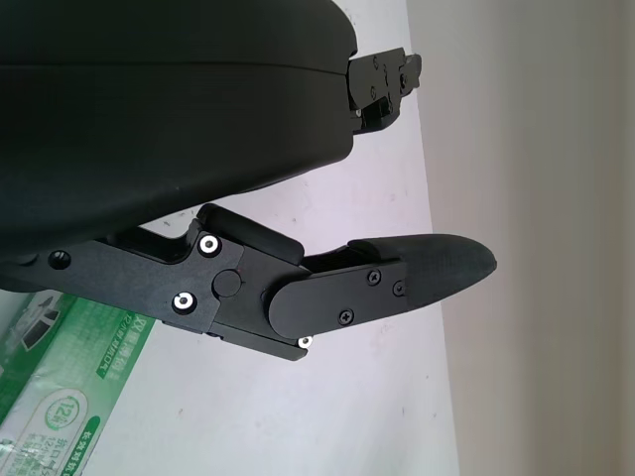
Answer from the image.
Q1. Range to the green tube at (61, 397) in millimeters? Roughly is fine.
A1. Depth: 87 mm.

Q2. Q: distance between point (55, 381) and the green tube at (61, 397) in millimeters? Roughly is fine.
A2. Roughly 4 mm.

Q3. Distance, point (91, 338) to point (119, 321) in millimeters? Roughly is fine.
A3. It's about 8 mm.

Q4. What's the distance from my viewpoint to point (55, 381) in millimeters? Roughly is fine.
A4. Somewhere near 87 mm.

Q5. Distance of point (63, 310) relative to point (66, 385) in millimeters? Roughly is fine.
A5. Just about 17 mm.

